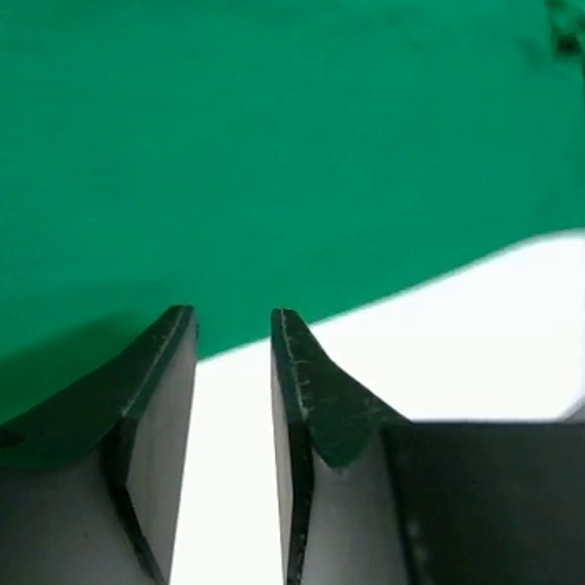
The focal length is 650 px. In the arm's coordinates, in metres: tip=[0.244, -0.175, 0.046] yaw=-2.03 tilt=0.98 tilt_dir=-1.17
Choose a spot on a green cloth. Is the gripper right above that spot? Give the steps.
Green cloth: pixel (66, 94)
Spot straight below the gripper: (143, 293)
Error right in the picture: about -0.020 m
Error up in the picture: about 0.052 m
Picture right, in the arm's axes = (cos(yaw), sin(yaw)) = (cos(-2.03), sin(-2.03)) = (-0.443, -0.896)
Picture up, in the arm's axes = (-sin(yaw), cos(yaw)) = (0.896, -0.443)
Move = error right * picture right + error up * picture up = -0.020 * (-0.443, -0.896) + 0.052 * (0.896, -0.443) = (0.055, -0.005) m
New position = tip + move = (0.244, -0.175) + (0.055, -0.005) = (0.299, -0.180) m
Distance to move = sqrt(0.055^2 + (-0.005)^2) = 0.055 m
Lined up (within 0.02 m)? 0.055 >= 0.02, so no
